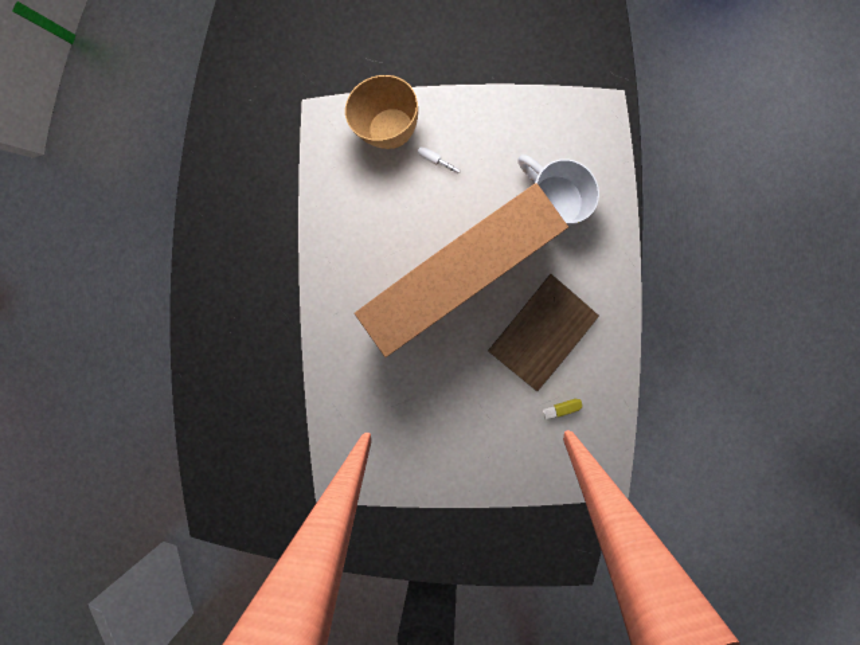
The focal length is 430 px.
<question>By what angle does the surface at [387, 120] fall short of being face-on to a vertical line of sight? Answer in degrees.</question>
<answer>0°</answer>
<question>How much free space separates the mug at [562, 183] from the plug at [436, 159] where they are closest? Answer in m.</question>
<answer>0.072 m</answer>
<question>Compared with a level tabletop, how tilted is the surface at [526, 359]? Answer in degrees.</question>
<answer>0°</answer>
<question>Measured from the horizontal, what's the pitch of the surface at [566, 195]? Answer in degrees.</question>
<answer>0°</answer>
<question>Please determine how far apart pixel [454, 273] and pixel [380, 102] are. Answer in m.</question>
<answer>0.263 m</answer>
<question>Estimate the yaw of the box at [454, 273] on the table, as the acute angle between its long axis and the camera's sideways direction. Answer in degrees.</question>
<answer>36°</answer>
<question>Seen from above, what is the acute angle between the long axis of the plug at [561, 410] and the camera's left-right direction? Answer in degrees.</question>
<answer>16°</answer>
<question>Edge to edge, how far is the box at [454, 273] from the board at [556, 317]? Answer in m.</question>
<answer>0.035 m</answer>
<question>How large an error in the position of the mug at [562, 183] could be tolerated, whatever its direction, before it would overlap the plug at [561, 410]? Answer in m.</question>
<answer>0.214 m</answer>
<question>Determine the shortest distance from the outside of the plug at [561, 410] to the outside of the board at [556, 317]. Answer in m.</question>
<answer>0.026 m</answer>
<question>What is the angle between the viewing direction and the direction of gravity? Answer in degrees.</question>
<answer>6°</answer>
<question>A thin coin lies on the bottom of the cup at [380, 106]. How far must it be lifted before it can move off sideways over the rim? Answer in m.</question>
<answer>0.070 m</answer>
